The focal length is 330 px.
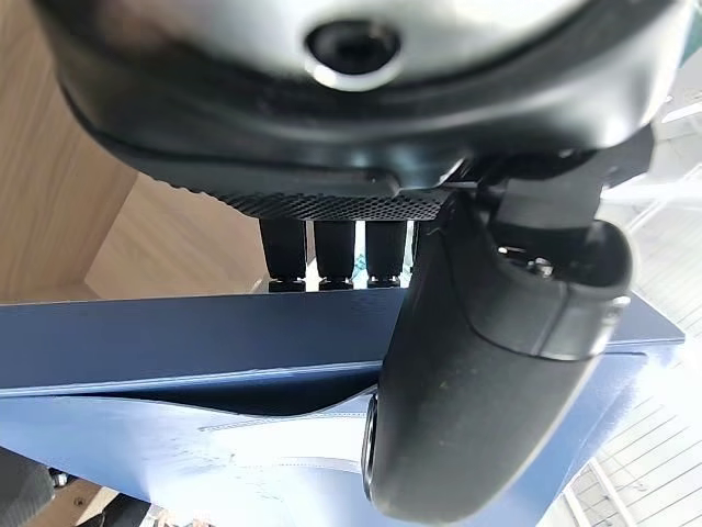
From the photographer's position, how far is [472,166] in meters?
0.057

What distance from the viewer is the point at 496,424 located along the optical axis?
6.8 cm

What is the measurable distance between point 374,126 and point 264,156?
0.019 meters

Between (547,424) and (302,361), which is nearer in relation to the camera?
(547,424)

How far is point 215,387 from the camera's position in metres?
0.099

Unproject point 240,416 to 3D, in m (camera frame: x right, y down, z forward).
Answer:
(-0.041, 0.045, 0.108)

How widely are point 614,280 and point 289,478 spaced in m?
0.150

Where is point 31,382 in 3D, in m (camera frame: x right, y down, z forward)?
(-0.101, 0.032, 0.099)

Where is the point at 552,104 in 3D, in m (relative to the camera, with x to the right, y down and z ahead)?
(0.026, -0.024, 0.046)

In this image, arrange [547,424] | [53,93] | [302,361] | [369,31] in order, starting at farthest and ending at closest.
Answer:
1. [53,93]
2. [302,361]
3. [547,424]
4. [369,31]

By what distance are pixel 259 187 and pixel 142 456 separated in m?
0.139

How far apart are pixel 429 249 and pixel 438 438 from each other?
0.141ft

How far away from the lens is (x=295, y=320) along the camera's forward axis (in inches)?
4.31

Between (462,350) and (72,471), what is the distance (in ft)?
0.581

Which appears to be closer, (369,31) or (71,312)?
(369,31)

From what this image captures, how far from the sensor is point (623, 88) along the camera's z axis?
4.6 cm

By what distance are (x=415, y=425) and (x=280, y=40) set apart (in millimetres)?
77

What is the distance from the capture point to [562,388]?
0.060 meters

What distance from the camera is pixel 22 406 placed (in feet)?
0.337

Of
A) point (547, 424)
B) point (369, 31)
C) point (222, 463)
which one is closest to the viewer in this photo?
point (369, 31)

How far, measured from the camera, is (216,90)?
47 mm

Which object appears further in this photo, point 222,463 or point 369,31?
point 222,463

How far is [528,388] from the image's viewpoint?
0.199 feet
